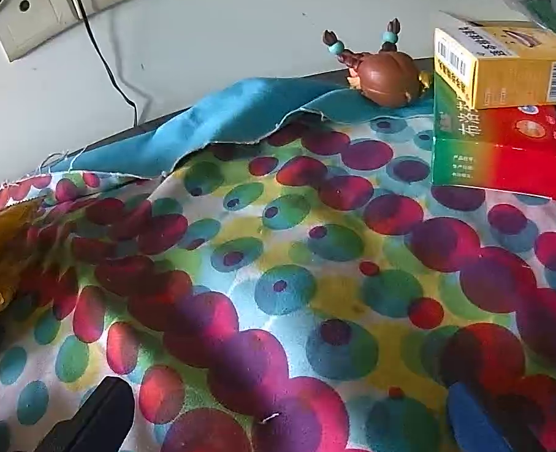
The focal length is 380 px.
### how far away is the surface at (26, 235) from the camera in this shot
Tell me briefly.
The z-distance from the camera to the surface at (26, 235) is 217 mm.

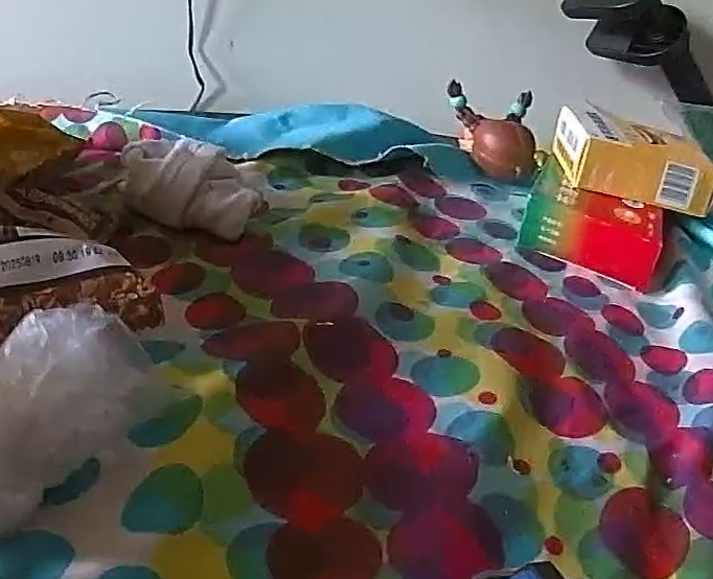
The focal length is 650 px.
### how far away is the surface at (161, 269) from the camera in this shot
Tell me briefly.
The z-distance from the camera to the surface at (161, 269) is 266 mm.

